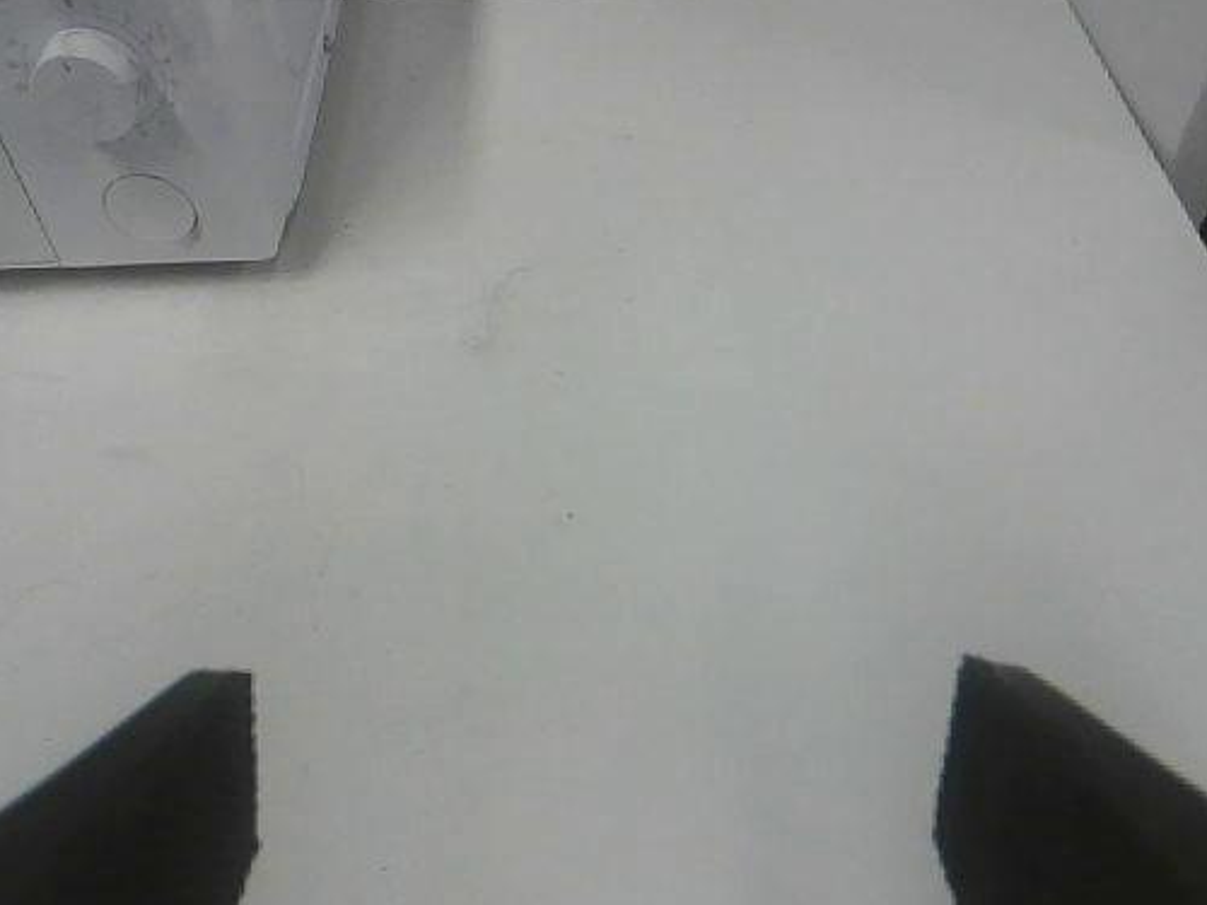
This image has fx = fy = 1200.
Operator: Looking through the camera, how would the round button at column 150, row 208 have to move, left/right, up/down and forward/back, to end up at the white microwave at column 71, row 88?
Robot: Left by 6 millimetres; up by 31 millimetres; back by 61 millimetres
Operator: Hey, can you tell me if the round button is narrower than 20 millimetres? Write 1 for yes and 0 for no.
Robot: 0
